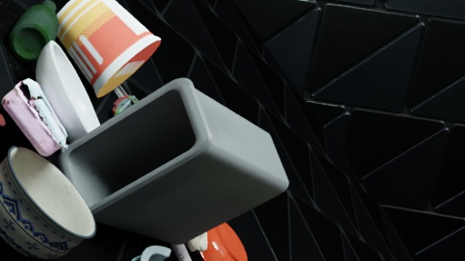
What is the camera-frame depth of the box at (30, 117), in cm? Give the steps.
Edge pixels: (16, 83), (56, 152)
Real span across the view ≈ 8.5 cm
Span in pixels = sqrt((56 - 16)^2 + (152 - 83)^2) = 80 px
Focal length ≈ 830 px
Distance from the camera = focal length * real span / span in pixels = 830 * 8.5 / 80 = 88.2 cm
